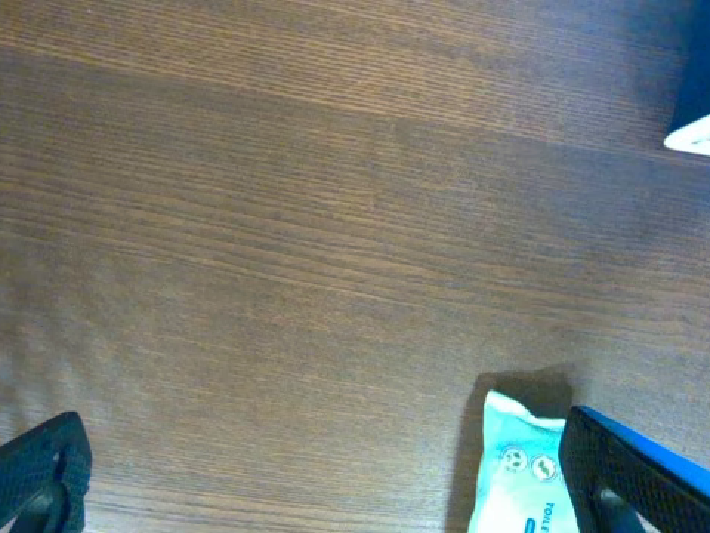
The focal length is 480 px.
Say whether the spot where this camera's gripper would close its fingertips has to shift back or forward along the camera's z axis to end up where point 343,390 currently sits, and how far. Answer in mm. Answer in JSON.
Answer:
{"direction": "forward", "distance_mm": 196}

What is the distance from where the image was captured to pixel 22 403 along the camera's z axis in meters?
0.283

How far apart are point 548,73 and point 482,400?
0.195 m

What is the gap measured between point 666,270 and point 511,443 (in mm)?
138

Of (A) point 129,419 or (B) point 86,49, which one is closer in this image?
(B) point 86,49

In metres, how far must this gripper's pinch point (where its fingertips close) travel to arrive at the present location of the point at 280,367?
0.199

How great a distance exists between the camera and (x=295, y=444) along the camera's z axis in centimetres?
29.3

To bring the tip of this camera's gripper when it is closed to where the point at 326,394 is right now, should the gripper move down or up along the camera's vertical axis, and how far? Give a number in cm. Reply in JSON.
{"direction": "down", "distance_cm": 4.4}

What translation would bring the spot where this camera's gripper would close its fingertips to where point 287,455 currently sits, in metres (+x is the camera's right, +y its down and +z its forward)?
(-0.035, 0.082, 0.198)

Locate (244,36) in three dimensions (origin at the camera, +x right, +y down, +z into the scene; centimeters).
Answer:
(-6.3, -13.1, 27.0)

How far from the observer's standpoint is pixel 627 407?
30.0 cm

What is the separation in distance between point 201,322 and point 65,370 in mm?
90

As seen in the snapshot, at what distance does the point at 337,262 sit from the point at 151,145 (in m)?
0.128

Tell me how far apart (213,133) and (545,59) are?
194 millimetres

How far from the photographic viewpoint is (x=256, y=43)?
0.887 ft

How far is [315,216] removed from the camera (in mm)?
281

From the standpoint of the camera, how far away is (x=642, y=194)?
288 mm

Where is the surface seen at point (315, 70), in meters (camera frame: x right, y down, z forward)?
(-0.023, -0.112, 0.273)

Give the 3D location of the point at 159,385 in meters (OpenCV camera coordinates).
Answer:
(-0.120, 0.073, 0.286)

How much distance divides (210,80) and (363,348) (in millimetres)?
180

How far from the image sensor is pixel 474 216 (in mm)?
285

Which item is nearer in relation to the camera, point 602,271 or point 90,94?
point 90,94

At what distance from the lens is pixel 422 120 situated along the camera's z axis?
0.913ft

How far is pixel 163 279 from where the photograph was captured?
0.280 meters
